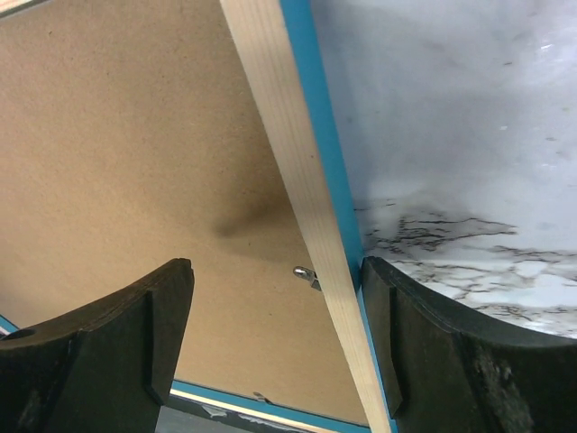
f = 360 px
less depth (the spot at (459, 280) vs the spot at (205, 326)) - The spot at (459, 280)
camera range to the spot at (374, 366) - 16.7 cm
Distance (the spot at (205, 326), the spot at (337, 248)) - 14.7 cm
depth to the spot at (235, 269) - 18.4 cm
the spot at (349, 192) camera range - 13.2 cm
distance from the spot at (349, 192) to the spot at (235, 269) - 8.1 cm
